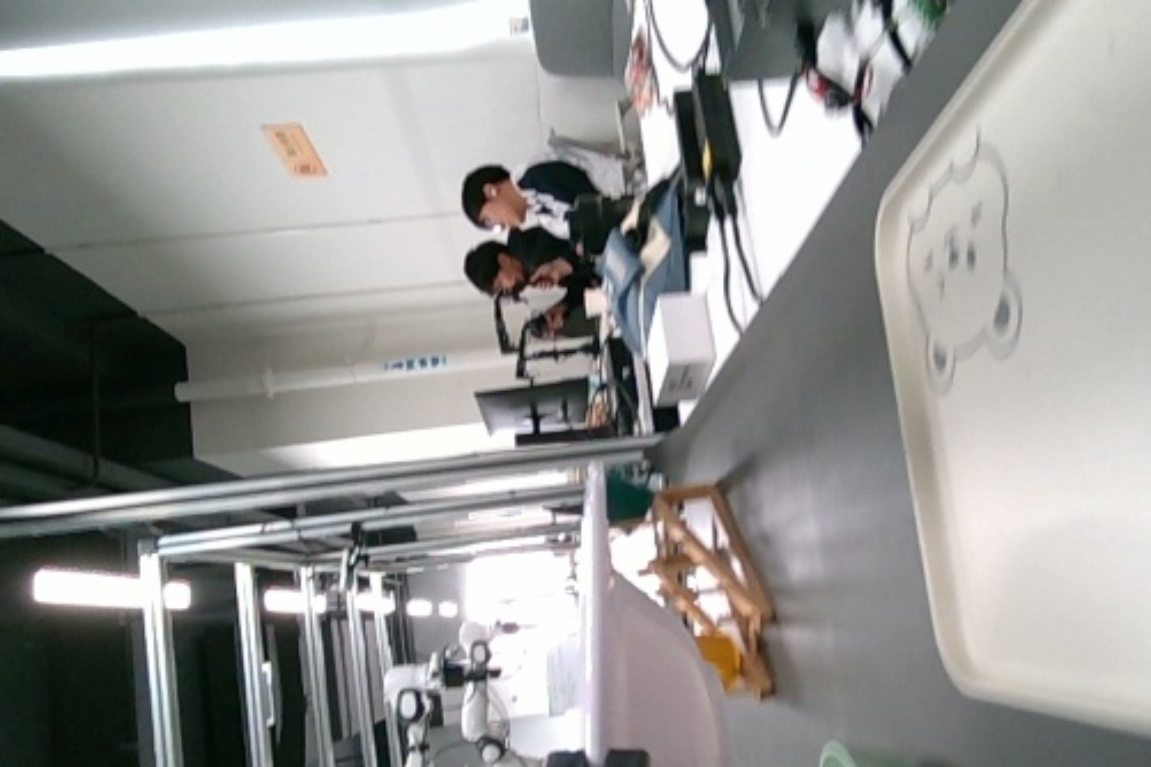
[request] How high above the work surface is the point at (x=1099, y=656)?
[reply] 0.0 cm
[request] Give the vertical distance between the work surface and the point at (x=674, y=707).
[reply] 18.7 cm
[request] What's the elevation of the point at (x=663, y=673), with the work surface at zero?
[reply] 18.8 cm
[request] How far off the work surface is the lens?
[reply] 20.7 cm
